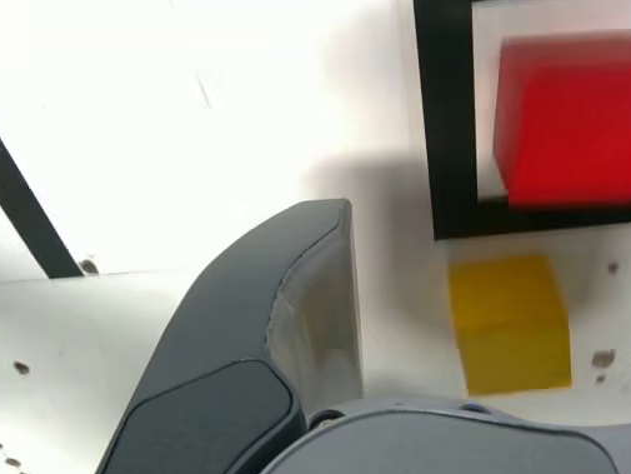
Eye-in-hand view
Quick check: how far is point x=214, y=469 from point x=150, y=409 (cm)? Looks like 1.5 centimetres.
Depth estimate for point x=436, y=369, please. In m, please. Somewhere near 0.244 metres.
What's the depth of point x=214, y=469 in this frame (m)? Depth: 0.061 metres.
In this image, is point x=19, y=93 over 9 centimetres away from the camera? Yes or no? yes
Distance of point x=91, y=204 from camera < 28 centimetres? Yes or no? yes
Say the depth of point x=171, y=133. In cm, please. I'd say 19.4 centimetres.
